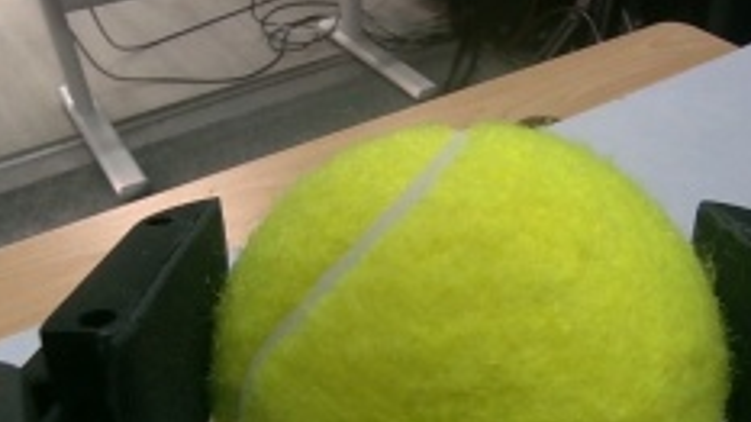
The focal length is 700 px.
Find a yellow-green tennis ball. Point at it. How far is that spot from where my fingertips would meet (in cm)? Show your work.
Where the fingertips would meet: at (442, 278), depth ≈ 10.8 cm
Yellow-green tennis ball: at (472, 378), depth ≈ 7.6 cm
Ahead = object depth - fingertip depth = 7.6 - 10.8 = -3.2 cm
Right of the fingertips ≈ 0.2 cm
Down from the fingertips ≈ 1.2 cm
Total distance = √(ahead² + right² + down²) = √((-3.2)² + 0.2² + 1.2²) = 3.4 cm
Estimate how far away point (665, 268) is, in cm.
8.7
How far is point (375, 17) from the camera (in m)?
2.206
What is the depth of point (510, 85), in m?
0.565
